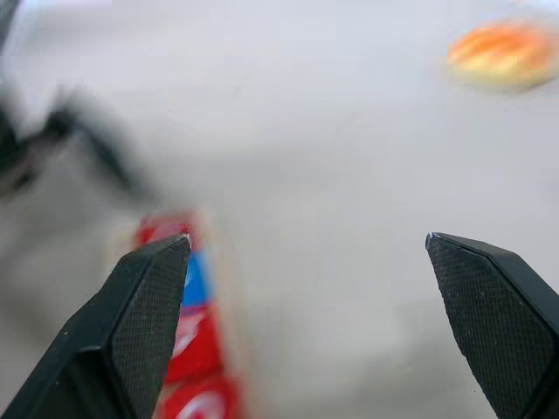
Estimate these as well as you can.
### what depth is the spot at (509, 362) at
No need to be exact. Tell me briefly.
The depth of the spot at (509, 362) is 7 centimeters.

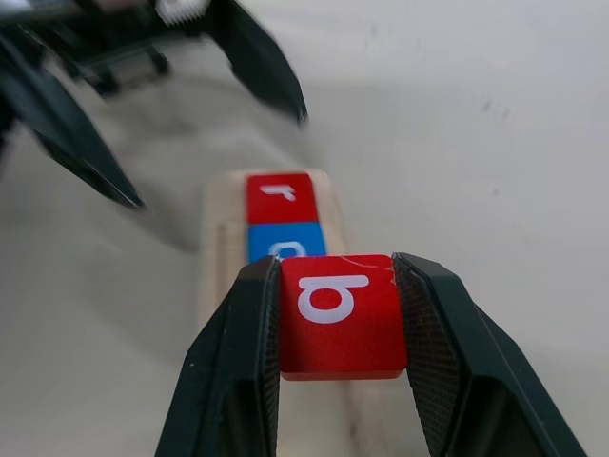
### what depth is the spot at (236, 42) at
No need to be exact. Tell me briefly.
The depth of the spot at (236, 42) is 17 centimeters.

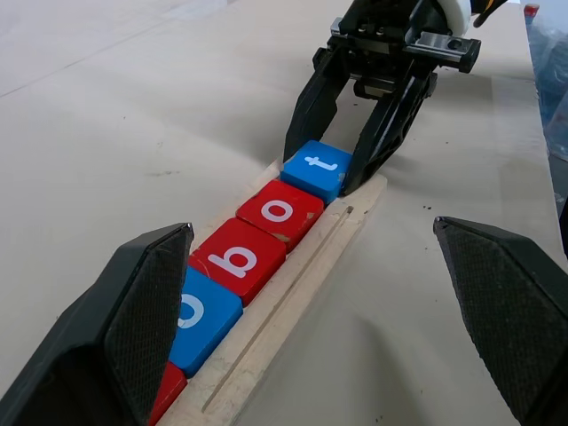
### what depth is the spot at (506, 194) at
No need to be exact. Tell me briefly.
The depth of the spot at (506, 194) is 19 centimeters.

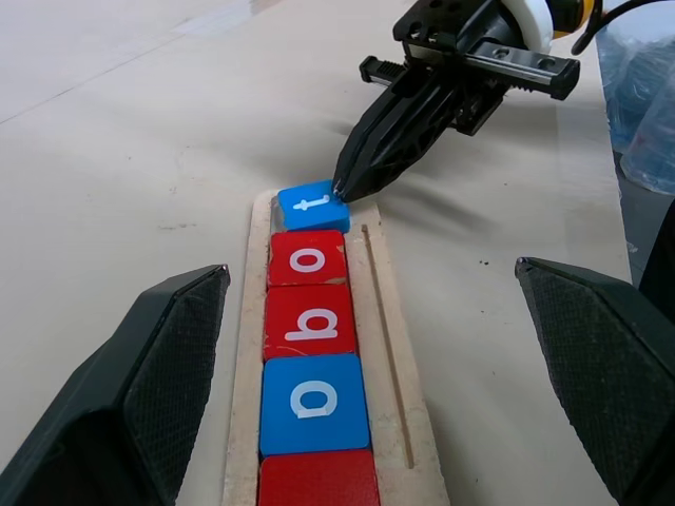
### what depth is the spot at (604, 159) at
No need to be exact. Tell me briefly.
The depth of the spot at (604, 159) is 25 centimeters.

